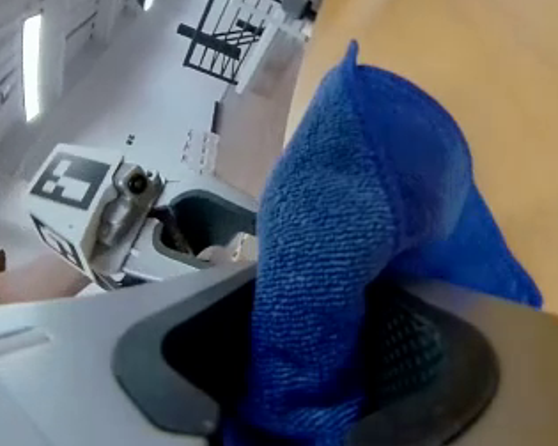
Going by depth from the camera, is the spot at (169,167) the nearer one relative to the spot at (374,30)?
No.
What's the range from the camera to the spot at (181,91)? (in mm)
4361 millimeters.
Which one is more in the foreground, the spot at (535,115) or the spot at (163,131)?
The spot at (535,115).
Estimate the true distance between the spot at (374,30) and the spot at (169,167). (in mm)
4042 millimeters.
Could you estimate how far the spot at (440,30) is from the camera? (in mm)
136 millimeters.
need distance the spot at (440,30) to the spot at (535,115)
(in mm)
100 millimeters.
